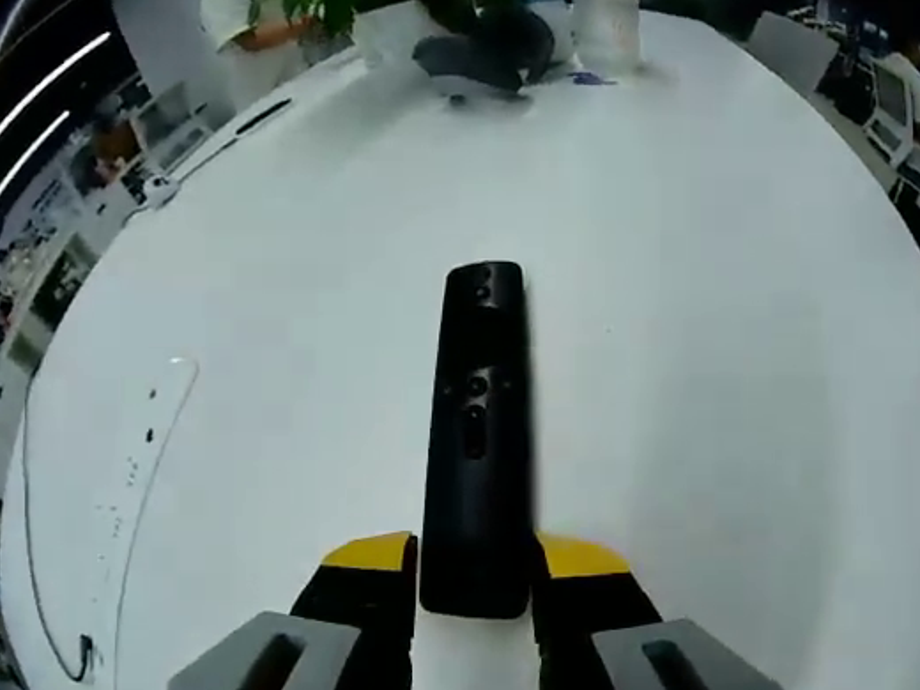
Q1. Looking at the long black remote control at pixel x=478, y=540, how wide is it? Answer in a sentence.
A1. I'd estimate 4 cm.

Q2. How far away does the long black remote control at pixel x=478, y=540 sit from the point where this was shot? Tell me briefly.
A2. Maybe 11 cm.

